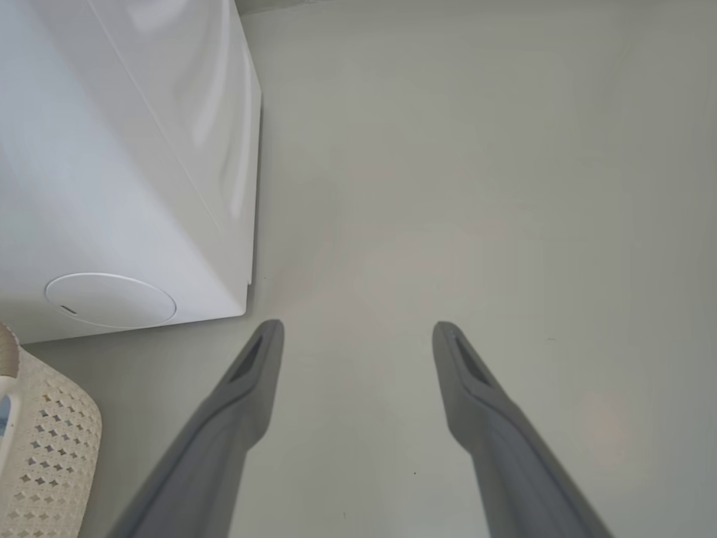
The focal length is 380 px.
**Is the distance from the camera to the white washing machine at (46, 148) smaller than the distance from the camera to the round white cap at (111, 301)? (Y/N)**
Y

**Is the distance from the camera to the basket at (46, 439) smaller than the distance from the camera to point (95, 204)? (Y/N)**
N

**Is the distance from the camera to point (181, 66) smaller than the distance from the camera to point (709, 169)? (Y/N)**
Y

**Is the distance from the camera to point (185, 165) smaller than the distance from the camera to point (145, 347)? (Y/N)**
Y

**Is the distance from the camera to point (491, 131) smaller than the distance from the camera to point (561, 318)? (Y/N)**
N

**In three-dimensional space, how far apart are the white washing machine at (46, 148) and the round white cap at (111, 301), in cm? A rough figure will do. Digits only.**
17

